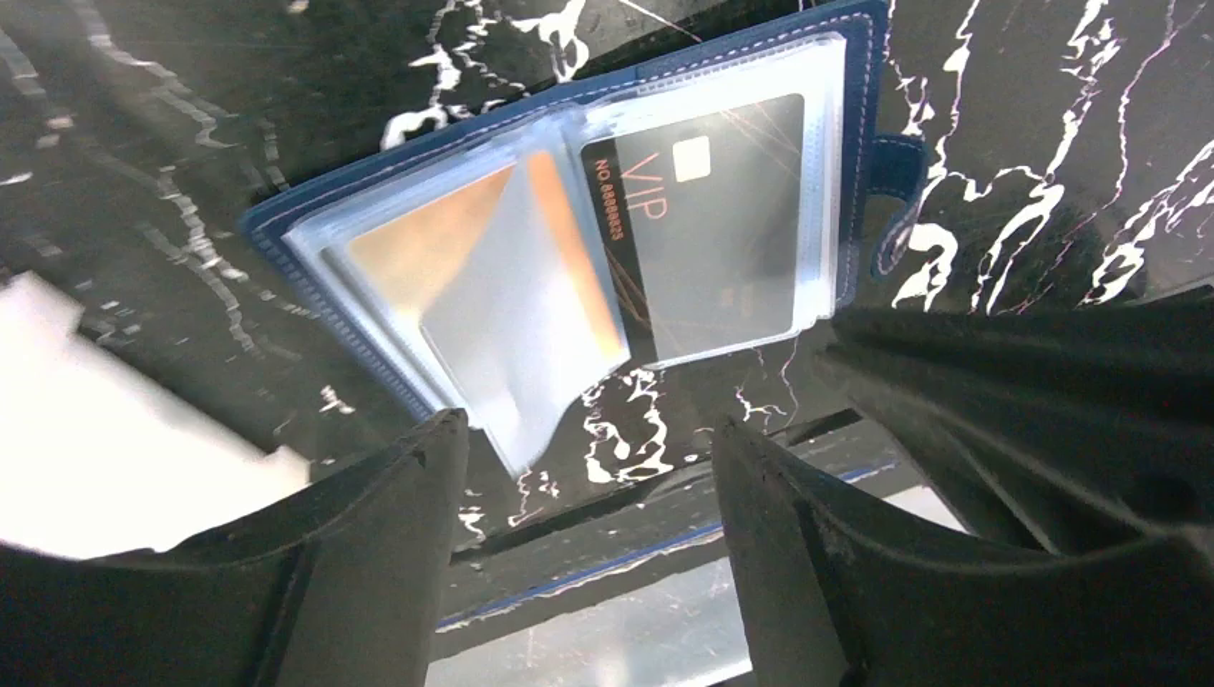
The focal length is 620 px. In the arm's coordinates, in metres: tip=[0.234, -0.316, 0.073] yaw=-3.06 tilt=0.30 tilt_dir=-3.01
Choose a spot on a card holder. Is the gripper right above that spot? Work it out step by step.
Card holder: at (609, 228)
Where the gripper would land: (538, 288)
Offset right in the picture ≈ 0.020 m
Offset up in the picture ≈ 0.020 m
Picture right, in the arm's axes = (cos(yaw), sin(yaw)) = (cos(-3.06), sin(-3.06)) = (-0.997, -0.082)
Picture up, in the arm's axes = (-sin(yaw), cos(yaw)) = (0.082, -0.997)
Move = offset right × picture right + offset up × picture up = 0.020 × (-0.997, -0.082) + 0.020 × (0.082, -0.997) = (-0.018, -0.022) m
Goal = tip + move = (0.234, -0.316) + (-0.018, -0.022) = (0.216, -0.338) m
Distance to move = √((-0.018)² + (-0.022)²) = 0.028 m
Lined up (within 0.02 m)? 0.028 ≥ 0.02, so no
